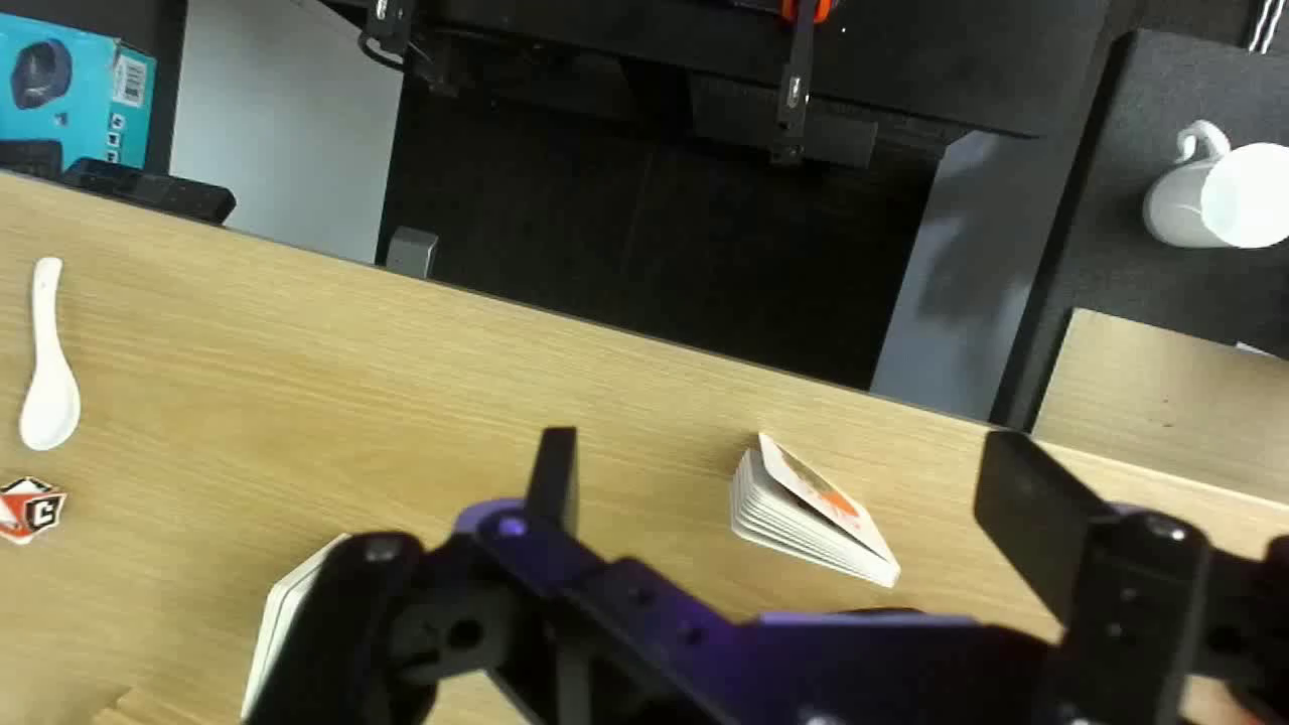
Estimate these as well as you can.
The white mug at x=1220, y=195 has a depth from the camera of 0.541 m.
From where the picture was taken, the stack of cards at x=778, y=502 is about 0.407 m away.
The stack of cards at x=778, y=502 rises 0.104 m from the table.
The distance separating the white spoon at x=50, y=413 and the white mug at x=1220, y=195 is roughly 0.879 m.
